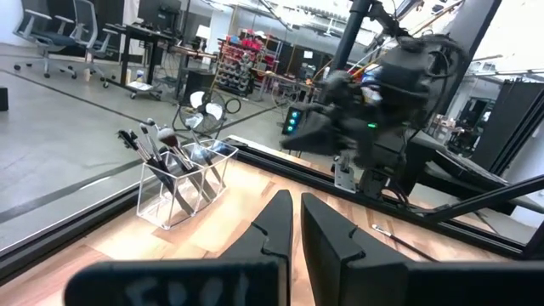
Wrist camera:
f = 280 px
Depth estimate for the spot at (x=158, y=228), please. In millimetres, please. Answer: approximately 362 millimetres
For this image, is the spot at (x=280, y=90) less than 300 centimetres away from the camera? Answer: no
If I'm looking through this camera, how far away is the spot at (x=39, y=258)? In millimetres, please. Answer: approximately 266 millimetres
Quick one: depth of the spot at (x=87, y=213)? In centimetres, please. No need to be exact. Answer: approximately 32 centimetres
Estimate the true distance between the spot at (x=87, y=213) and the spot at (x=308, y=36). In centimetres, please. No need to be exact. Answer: approximately 490 centimetres
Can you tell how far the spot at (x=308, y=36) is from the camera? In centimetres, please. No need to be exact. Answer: approximately 468 centimetres
